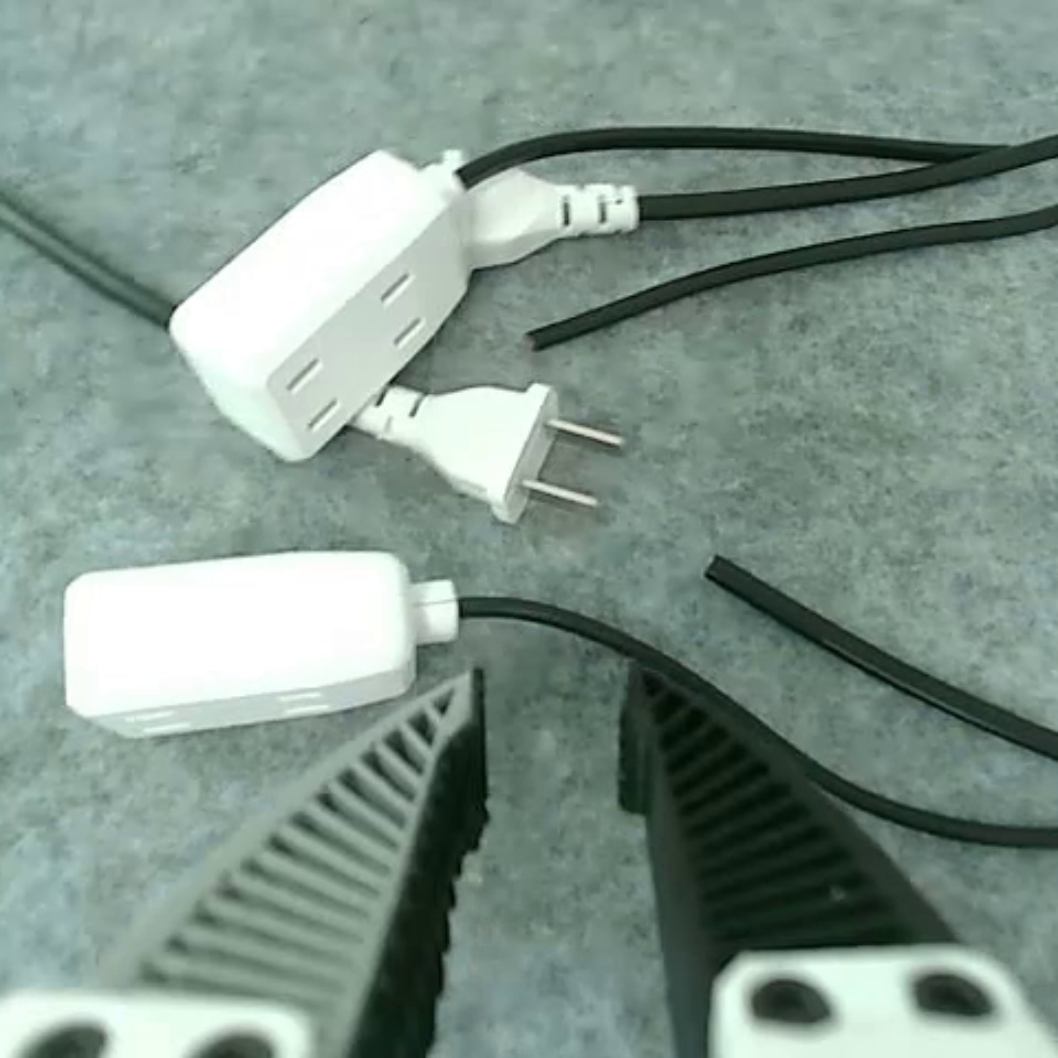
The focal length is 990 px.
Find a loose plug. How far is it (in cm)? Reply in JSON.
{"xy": [488, 441], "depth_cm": 18.0}
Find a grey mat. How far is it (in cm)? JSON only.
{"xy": [880, 422], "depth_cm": 20.2}
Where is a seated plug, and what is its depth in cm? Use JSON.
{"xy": [538, 210], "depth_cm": 19.9}
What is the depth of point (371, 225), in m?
0.17
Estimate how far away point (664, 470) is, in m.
0.19
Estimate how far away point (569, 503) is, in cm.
19.0
